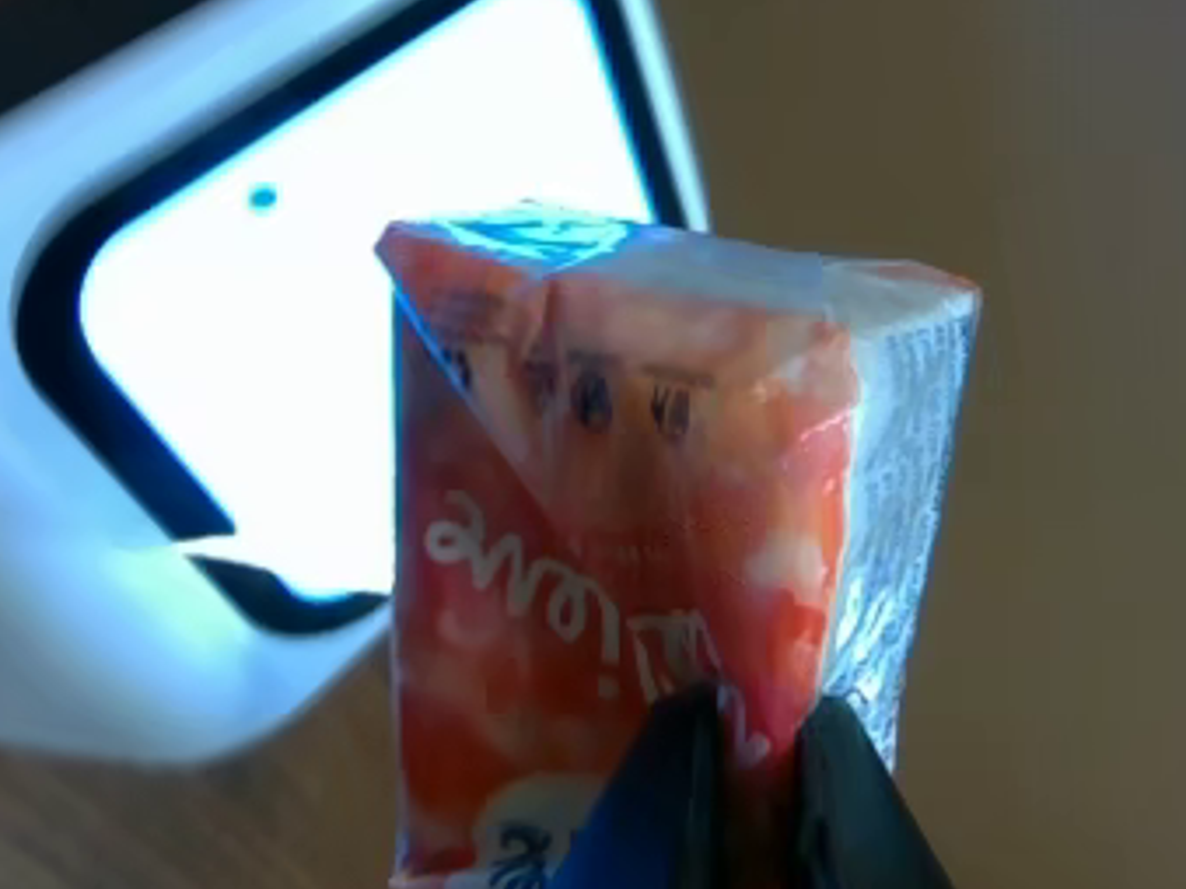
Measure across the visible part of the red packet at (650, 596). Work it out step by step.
Real span ≈ 4.8 cm
Endpoints: (396, 557), (911, 637)
Span in the image = sqrt((911 - 396)^2 + (637 - 557)^2) = 521 px
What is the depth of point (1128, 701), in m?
0.333
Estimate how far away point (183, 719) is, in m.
0.146
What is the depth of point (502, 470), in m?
0.097
